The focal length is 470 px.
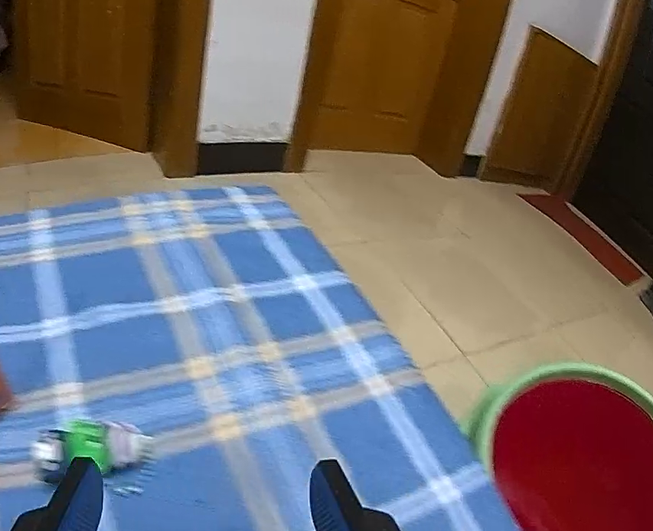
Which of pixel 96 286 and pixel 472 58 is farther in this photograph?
pixel 472 58

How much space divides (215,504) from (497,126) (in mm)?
2441

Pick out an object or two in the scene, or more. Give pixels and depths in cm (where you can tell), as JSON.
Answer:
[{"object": "blue plaid tablecloth", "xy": [218, 316], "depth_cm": 25.4}, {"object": "small crumpled wrapper", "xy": [96, 447]}]

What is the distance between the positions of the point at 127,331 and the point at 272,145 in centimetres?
154.6

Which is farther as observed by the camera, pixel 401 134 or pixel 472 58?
pixel 401 134

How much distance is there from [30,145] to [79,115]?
242 millimetres

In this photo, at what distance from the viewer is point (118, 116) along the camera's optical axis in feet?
5.359

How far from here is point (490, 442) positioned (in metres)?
0.280

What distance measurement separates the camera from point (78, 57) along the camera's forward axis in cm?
155.9

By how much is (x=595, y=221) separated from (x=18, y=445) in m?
3.096

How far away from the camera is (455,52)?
205.0 cm

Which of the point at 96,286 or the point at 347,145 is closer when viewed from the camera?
the point at 96,286

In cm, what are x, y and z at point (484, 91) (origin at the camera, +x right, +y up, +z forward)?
(77.1, 82.4, 203.4)

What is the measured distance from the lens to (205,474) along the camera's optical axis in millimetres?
178

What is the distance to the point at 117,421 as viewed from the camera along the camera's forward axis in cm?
18.5

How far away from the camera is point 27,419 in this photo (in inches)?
6.70

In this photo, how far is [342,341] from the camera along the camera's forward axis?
266 mm

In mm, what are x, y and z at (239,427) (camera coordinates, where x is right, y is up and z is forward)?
(-38, -73, 202)
